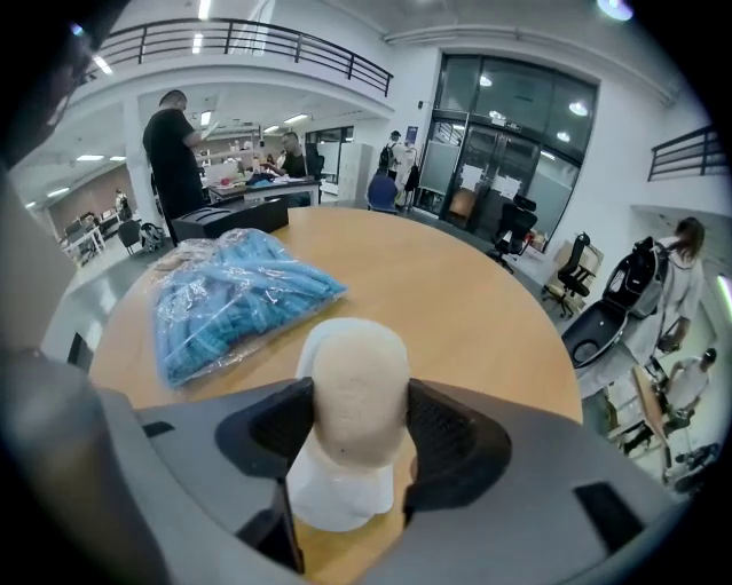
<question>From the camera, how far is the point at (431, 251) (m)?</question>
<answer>0.436</answer>
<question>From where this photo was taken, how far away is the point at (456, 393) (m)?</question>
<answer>0.071</answer>
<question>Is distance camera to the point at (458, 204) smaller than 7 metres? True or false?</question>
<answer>True</answer>
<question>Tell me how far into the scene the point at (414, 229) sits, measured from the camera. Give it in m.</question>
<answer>0.544</answer>
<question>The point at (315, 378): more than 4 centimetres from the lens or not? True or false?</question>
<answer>True</answer>
